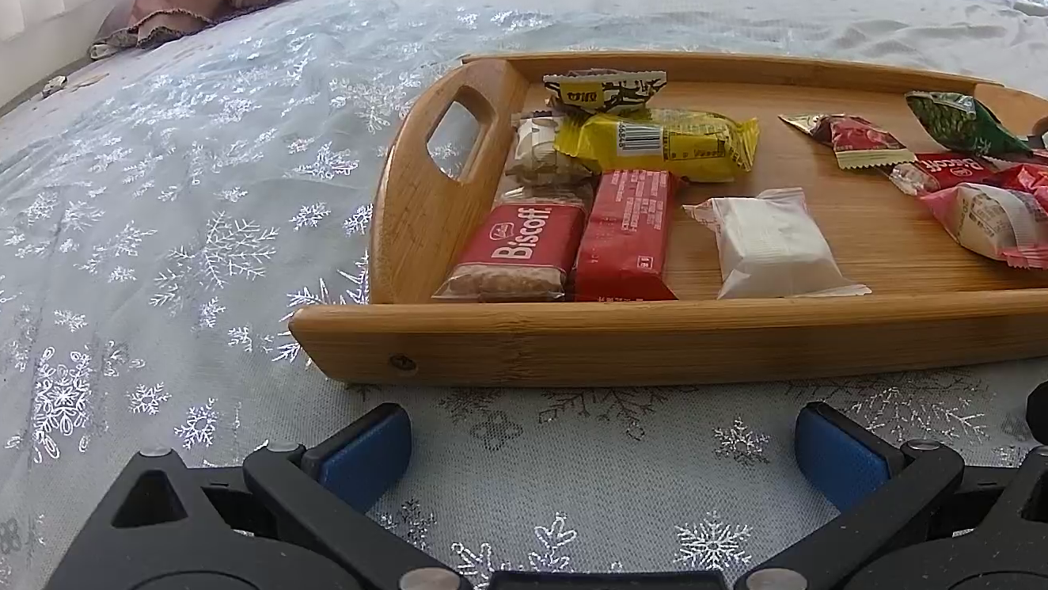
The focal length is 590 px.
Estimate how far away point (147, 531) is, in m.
0.06
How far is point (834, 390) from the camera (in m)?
0.15
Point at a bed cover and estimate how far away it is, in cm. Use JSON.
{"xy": [164, 207], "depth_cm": 24.5}
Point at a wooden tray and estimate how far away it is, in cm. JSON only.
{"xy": [942, 303], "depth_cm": 14.6}
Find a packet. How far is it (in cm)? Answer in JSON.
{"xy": [691, 142], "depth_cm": 22.5}
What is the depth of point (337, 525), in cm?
6.9
